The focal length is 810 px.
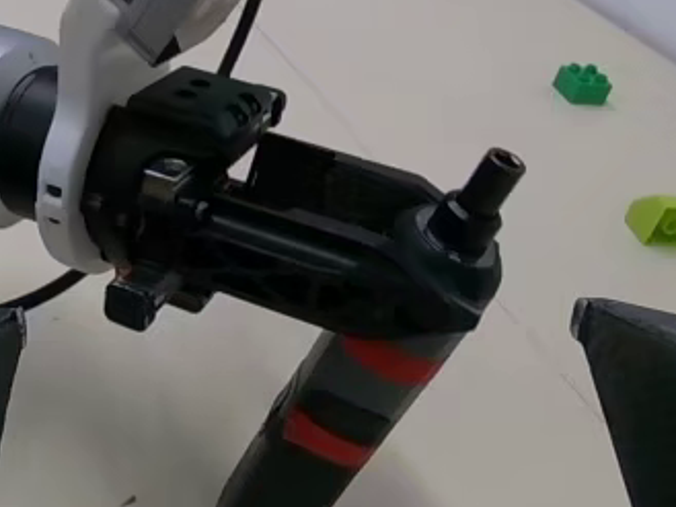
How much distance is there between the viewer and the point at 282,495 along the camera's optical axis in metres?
0.264

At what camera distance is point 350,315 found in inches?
7.91

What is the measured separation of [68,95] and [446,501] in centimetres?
23.1

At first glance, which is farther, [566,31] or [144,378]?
[566,31]

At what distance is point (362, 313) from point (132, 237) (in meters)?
0.064

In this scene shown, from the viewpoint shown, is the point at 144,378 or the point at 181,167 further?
the point at 144,378

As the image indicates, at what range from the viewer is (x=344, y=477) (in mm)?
258

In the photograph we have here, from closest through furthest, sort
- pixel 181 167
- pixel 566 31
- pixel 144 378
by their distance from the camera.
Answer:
1. pixel 181 167
2. pixel 144 378
3. pixel 566 31

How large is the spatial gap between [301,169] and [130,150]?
0.055 metres

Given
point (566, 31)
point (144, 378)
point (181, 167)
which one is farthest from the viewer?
point (566, 31)

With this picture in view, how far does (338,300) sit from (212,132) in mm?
53

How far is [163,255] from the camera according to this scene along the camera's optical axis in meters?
0.208

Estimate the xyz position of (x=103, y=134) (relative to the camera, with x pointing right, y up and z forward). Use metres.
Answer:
(-0.062, 0.031, 0.208)

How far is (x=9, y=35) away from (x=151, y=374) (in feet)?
0.550

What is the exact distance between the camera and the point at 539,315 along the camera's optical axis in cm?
45.7

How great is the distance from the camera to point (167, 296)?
0.212m

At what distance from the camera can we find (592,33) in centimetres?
81.3

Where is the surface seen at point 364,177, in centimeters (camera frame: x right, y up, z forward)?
(0.7, 2.2, 23.8)

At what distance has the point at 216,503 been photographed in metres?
0.310

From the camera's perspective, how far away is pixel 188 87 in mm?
220

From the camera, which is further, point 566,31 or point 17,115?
point 566,31

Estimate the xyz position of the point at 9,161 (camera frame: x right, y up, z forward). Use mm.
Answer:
(-94, 27, 222)

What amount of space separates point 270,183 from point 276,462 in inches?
3.53
